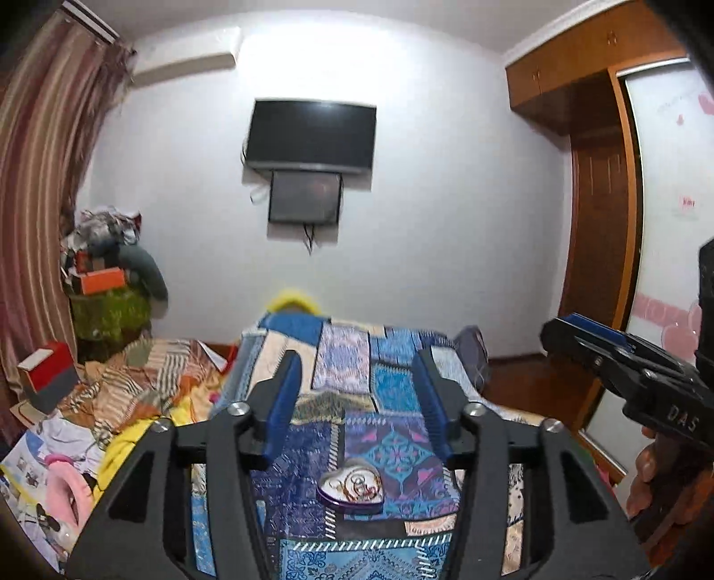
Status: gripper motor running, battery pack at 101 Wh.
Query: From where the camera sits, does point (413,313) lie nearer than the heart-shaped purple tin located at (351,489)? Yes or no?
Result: No
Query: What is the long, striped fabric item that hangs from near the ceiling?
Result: It is a curtain.
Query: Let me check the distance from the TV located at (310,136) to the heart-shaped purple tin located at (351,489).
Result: 157 centimeters
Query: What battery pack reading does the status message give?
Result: The status message gives a battery pack reading of 101 Wh.
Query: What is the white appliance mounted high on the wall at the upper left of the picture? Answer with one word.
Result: Aircon
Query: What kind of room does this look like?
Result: A cluttered bedroom
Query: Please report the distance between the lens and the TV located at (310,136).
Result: 137 centimeters
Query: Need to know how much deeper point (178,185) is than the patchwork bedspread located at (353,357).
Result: 49 centimeters
